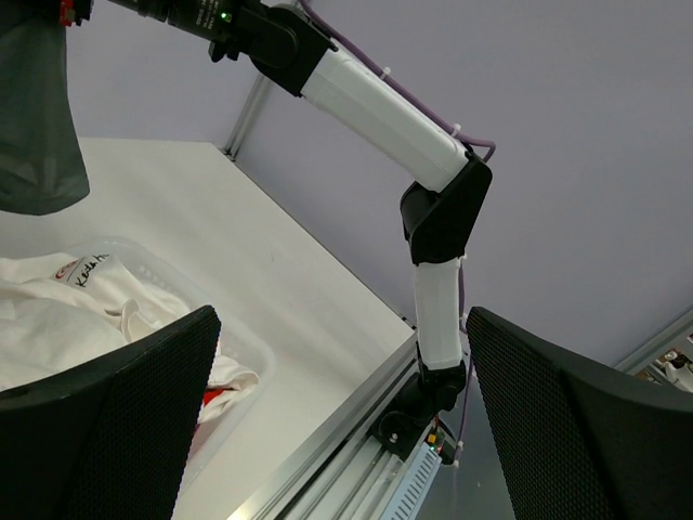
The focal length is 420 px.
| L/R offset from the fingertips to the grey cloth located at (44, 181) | Left 29 cm. |
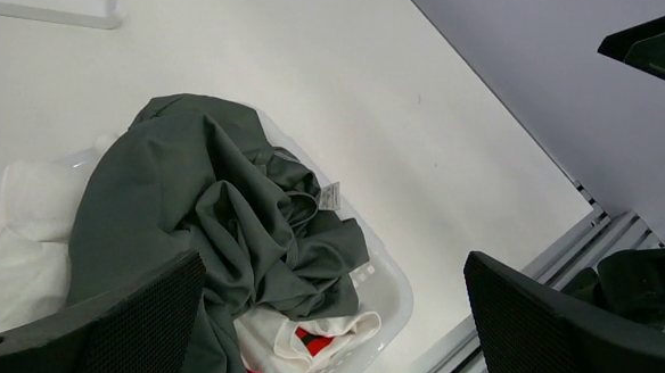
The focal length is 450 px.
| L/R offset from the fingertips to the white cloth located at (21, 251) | Left 17 cm. |
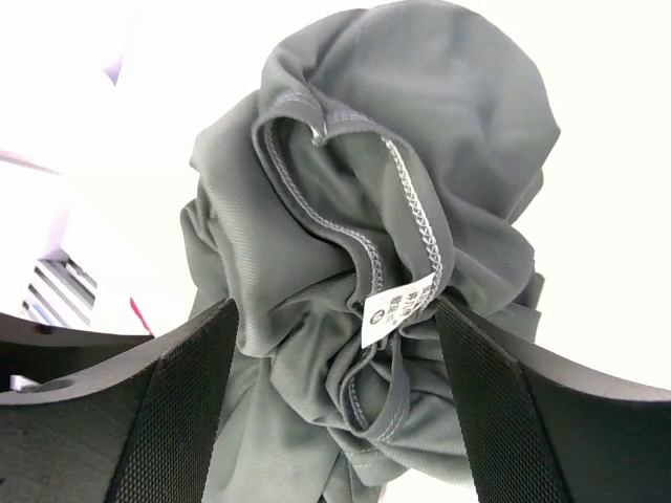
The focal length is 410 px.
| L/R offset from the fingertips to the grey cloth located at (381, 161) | Right 2 cm. |
